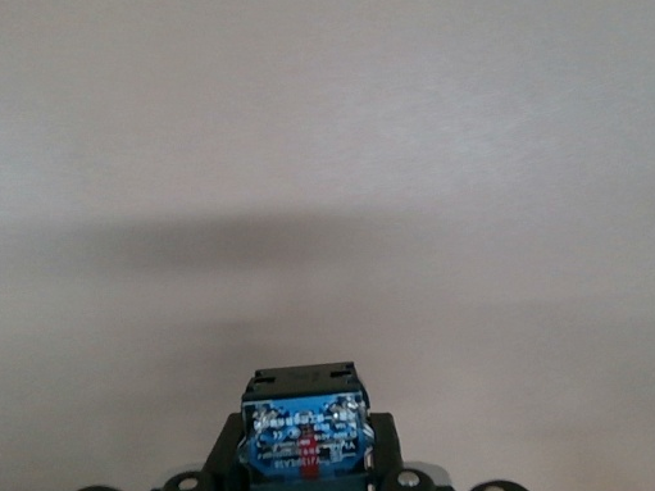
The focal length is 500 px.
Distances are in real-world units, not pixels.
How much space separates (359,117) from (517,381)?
16.9cm

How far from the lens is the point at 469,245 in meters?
0.265

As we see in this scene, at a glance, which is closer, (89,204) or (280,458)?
(280,458)

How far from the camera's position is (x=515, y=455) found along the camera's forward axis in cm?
27.8

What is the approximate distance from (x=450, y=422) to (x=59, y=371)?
0.734 ft

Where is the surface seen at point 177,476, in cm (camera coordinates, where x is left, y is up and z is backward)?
(3.6, -5.6, -11.9)

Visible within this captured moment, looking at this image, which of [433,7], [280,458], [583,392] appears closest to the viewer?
[280,458]

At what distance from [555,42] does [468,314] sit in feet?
0.486

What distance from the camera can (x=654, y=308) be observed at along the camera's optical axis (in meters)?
0.265

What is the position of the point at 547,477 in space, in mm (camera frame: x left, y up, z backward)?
(-128, -135, -279)

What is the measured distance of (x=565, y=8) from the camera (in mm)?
249

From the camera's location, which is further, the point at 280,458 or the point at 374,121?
the point at 374,121

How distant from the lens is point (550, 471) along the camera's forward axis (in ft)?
0.913

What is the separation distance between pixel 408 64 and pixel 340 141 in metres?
0.052

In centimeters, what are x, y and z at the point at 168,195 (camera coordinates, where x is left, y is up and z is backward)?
(8.5, 2.7, -26.8)

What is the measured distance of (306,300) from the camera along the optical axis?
10.71 inches

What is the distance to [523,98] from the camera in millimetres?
255

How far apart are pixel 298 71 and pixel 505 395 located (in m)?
0.210

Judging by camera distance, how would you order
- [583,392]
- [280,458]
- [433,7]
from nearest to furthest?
1. [280,458]
2. [433,7]
3. [583,392]

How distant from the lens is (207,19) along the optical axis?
0.843 feet

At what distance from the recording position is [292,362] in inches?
10.89

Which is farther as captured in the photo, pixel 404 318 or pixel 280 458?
pixel 404 318

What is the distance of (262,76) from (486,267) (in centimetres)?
15.6
